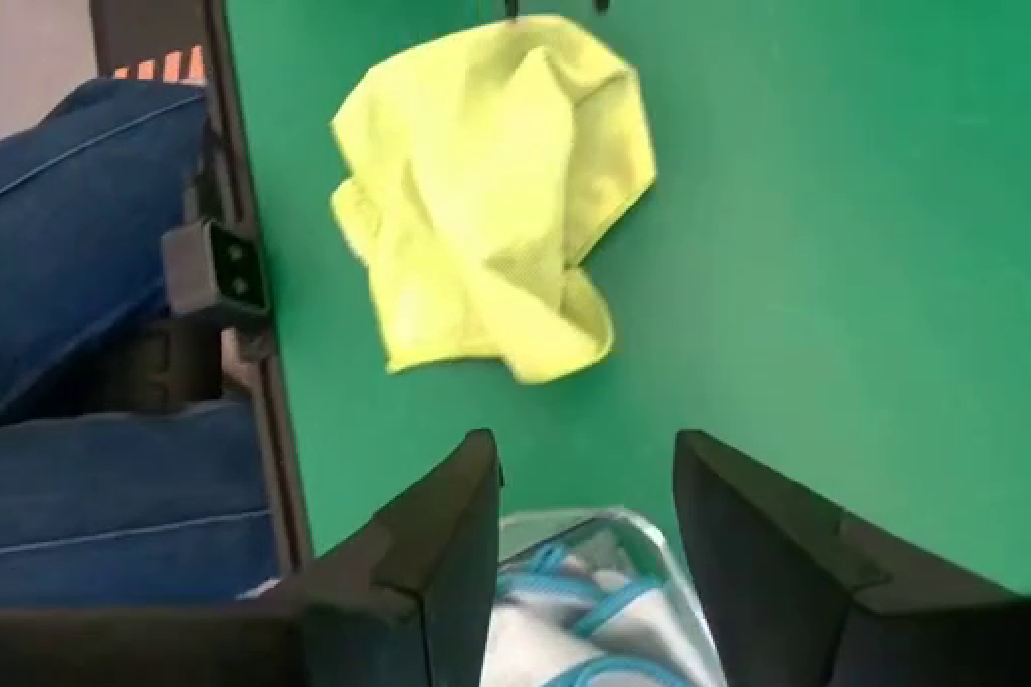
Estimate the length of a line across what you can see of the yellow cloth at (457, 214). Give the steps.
True span ≈ 16.3 cm
Edges: (347, 238), (652, 174)
Span in pixels = √((652 - 347)² + (238 - 174)²) = 312 px
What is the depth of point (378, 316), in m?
0.351
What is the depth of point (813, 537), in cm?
6.7
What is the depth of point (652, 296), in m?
0.327
